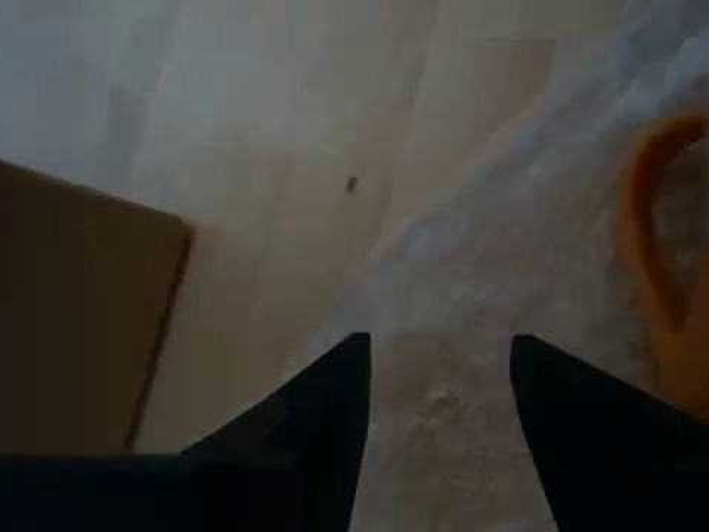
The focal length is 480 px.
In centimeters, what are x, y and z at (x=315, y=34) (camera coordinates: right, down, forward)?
(-1.4, -8.5, 17.8)

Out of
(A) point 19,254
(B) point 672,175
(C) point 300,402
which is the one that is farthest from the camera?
(A) point 19,254

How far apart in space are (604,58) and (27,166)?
254mm

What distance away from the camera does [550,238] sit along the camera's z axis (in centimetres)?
12.4

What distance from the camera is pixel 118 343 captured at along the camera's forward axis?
0.18 meters

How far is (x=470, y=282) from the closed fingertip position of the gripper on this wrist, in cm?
3.2

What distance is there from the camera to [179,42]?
21.0 centimetres

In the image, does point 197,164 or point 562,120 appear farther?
point 197,164

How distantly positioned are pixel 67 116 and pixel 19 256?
11.8 centimetres

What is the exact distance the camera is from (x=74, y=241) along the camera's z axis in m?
0.16

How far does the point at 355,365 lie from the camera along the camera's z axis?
8.7 centimetres

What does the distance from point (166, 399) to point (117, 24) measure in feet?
0.57

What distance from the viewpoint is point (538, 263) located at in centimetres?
12.4

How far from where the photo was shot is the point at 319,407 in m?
0.07

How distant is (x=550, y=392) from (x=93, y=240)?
15.0 cm

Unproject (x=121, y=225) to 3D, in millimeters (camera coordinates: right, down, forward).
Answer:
(-80, -14, 173)

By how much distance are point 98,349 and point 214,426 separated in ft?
0.16

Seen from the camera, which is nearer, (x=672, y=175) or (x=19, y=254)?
(x=672, y=175)

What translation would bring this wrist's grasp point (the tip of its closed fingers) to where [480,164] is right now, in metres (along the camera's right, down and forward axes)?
(0.018, -0.050, 0.033)

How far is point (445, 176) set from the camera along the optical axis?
0.15 metres

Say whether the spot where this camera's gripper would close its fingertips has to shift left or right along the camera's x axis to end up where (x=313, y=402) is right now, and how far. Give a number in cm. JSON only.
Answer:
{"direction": "left", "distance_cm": 2.6}

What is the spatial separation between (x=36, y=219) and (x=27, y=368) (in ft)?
0.15

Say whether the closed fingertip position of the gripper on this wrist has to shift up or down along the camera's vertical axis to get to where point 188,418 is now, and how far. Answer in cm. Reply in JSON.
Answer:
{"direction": "down", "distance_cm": 3.6}

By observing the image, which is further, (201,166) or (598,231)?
(201,166)

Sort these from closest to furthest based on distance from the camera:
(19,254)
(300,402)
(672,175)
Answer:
(300,402) < (672,175) < (19,254)

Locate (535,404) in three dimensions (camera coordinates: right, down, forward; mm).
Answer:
(35, 26, 88)

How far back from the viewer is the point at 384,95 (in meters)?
0.16
